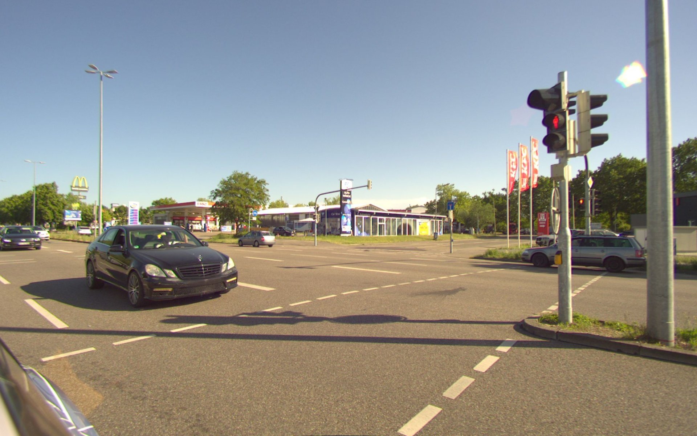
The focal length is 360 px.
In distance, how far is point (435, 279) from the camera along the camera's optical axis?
10.5m

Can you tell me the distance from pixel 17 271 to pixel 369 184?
84.8ft

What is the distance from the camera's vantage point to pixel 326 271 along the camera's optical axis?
495 inches

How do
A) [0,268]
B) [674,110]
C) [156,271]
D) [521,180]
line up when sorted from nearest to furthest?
1. [674,110]
2. [156,271]
3. [0,268]
4. [521,180]

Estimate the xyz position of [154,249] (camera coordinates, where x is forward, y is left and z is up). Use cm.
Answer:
(800, 417, -69)

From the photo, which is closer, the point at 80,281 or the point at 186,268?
the point at 186,268

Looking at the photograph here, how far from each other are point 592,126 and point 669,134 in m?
0.94

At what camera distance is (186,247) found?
8.53 metres

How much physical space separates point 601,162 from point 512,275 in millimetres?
71544

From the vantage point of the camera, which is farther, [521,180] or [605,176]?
[605,176]

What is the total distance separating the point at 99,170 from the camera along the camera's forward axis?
3055 centimetres

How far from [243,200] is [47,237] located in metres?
19.7

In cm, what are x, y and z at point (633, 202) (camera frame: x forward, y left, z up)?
(6458, -5182, 253)

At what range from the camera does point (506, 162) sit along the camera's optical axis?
110 ft

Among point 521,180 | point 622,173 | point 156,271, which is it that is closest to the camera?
point 156,271

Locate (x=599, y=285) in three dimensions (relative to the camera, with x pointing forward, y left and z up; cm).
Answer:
(973, -689, -180)

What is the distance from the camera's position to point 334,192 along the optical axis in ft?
119

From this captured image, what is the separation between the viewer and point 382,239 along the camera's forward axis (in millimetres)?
51795

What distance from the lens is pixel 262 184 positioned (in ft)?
162

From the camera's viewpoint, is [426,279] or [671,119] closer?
[671,119]

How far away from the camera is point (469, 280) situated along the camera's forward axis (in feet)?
34.1

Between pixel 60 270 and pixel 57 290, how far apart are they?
15.9 ft

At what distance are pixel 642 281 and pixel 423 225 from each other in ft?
184
